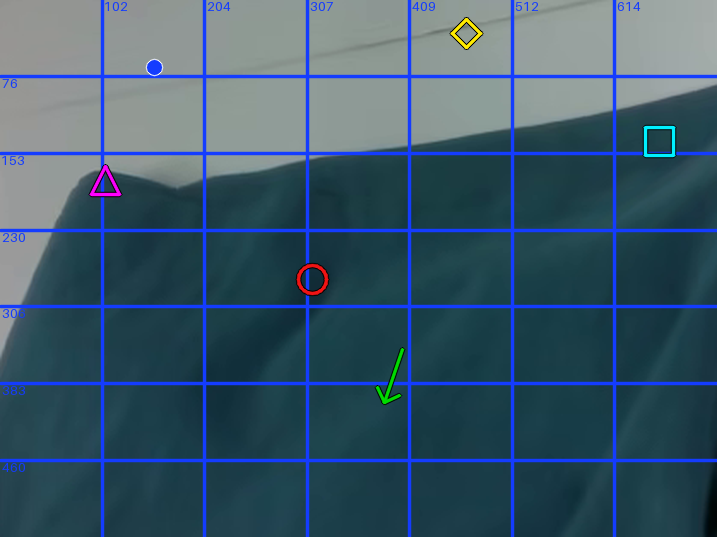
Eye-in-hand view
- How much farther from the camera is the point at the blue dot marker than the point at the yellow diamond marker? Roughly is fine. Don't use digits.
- Eight centimetres.
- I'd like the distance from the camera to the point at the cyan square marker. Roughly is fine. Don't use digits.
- Twenty-eight centimetres.
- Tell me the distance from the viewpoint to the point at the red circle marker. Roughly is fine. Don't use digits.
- Thirty-two centimetres.
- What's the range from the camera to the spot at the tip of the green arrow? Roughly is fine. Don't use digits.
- Twenty-eight centimetres.
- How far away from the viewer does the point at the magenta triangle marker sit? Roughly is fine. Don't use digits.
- Thirty-eight centimetres.
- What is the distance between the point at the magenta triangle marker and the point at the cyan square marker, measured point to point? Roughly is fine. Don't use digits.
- Twenty centimetres.
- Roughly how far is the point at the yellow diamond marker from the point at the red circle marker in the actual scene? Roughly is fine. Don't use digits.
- Ten centimetres.
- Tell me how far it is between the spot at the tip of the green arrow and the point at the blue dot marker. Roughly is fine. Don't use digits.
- Twenty centimetres.
